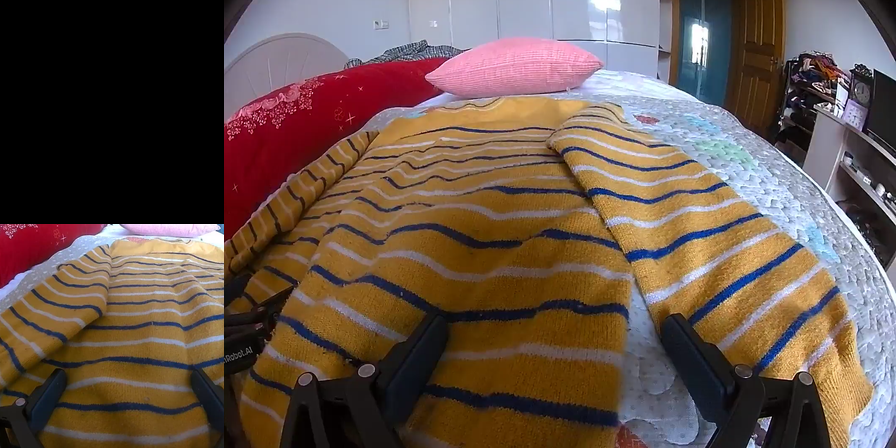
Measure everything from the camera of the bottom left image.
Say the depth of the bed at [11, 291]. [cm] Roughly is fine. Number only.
27
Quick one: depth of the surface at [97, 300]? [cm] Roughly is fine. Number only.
15
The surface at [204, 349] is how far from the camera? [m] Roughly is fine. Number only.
0.10
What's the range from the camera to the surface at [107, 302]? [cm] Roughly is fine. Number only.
17
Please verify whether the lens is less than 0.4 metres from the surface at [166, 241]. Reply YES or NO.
YES
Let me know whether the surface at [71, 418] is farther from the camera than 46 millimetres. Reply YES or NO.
YES
